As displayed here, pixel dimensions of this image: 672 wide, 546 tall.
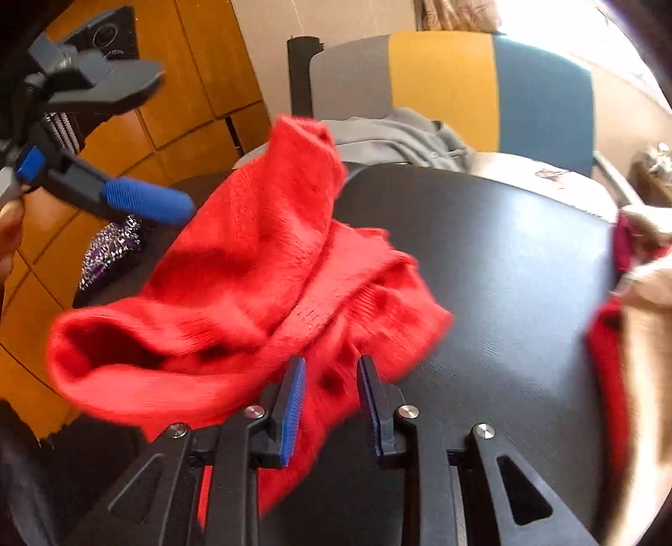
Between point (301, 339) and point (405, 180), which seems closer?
point (301, 339)

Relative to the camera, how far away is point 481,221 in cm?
27.6

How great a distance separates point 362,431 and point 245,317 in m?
0.11

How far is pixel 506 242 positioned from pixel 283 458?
30.0 centimetres

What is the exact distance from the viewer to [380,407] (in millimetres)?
77

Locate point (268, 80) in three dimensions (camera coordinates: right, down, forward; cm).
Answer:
(-36.9, -127.6, 113.2)

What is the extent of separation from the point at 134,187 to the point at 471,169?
778 mm

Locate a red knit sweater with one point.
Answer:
(251, 286)

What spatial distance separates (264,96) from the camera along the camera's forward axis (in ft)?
4.07

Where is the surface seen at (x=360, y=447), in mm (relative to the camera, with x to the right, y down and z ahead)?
(20, 102, 149)

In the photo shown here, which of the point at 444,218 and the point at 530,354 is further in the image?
the point at 444,218

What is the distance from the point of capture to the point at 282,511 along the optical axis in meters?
0.12

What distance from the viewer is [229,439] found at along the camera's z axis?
6.1cm

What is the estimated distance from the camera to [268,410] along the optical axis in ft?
0.26

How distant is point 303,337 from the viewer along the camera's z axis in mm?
129

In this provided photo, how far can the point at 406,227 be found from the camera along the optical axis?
0.29m

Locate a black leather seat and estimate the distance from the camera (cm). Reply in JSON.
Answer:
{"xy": [504, 273], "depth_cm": 21.7}

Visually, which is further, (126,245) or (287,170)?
(126,245)

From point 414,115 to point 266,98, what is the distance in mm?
1091

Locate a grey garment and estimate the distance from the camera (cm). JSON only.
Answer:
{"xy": [399, 139], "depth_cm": 63.8}
